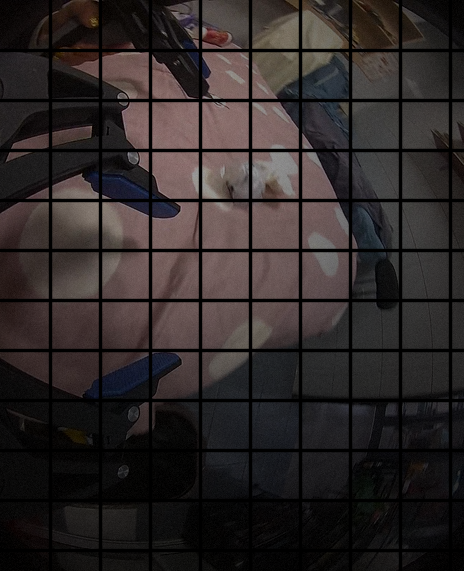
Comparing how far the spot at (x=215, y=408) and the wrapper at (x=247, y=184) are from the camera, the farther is the spot at (x=215, y=408).
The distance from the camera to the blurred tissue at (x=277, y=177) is 0.282 m.
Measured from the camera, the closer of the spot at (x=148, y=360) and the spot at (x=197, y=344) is the spot at (x=148, y=360).
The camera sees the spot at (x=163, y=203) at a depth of 0.097 m.
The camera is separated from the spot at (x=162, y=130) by 0.181 m.
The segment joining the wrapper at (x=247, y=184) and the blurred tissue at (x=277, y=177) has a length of 0.064 m.
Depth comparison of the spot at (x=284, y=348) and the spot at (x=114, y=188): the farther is the spot at (x=284, y=348).
